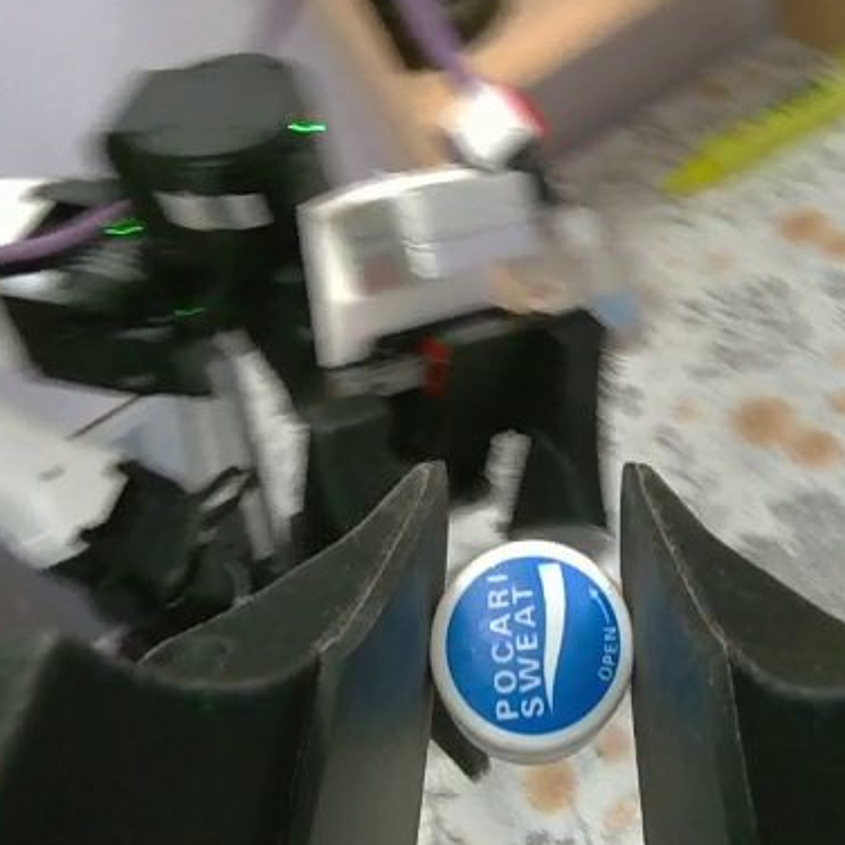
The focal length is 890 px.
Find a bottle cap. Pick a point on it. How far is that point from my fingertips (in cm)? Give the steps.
Where the fingertips would meet: pixel (536, 485), depth ≈ 14.9 cm
Bottle cap: pixel (531, 648), depth ≈ 12.6 cm
Ahead = object depth − fingertip depth = 12.6 − 14.9 = -2.3 cm
Right of the fingertips ≈ 0.0 cm
Down from the fingertips ≈ 2.0 cm
Distance = √(ahead² + right² + down²) = √((-2.3)² + 0.0² + 2.0²) = 3.0 cm
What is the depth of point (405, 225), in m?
0.223
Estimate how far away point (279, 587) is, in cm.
9.2
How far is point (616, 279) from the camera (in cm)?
61.2
